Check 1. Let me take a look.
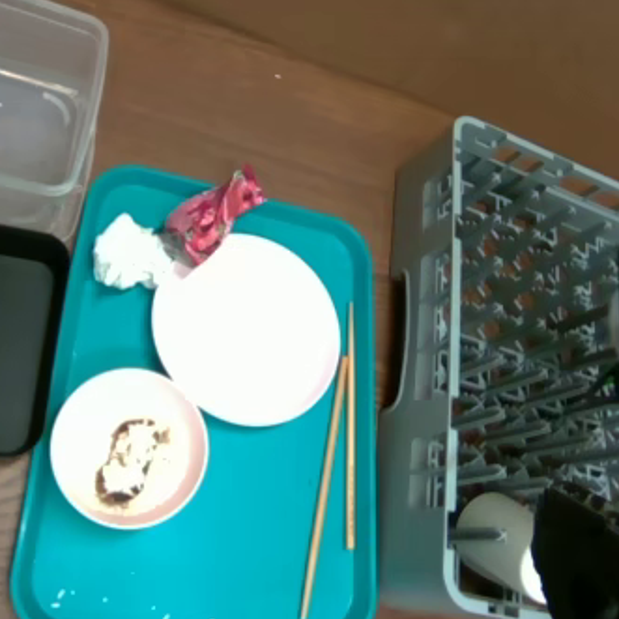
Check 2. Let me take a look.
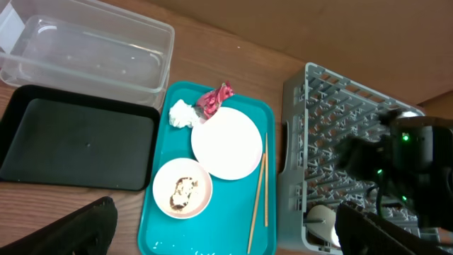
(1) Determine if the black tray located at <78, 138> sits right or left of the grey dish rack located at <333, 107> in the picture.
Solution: left
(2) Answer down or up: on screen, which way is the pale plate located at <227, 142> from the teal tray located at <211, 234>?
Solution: up
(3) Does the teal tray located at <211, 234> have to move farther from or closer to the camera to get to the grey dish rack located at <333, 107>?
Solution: farther
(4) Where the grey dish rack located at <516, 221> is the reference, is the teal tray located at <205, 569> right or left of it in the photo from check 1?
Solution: left
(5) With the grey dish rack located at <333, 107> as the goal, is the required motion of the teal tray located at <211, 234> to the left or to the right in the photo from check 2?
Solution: right
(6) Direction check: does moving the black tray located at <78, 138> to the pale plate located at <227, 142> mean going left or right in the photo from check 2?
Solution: right
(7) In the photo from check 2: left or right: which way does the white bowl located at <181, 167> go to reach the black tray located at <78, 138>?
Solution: left
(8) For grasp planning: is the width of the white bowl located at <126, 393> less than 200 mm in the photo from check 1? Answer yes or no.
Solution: yes
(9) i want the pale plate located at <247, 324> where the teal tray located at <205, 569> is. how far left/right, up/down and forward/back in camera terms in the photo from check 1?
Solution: 35 mm left, then 195 mm down, then 94 mm back
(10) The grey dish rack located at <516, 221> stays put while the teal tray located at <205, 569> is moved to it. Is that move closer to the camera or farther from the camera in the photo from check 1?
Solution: farther
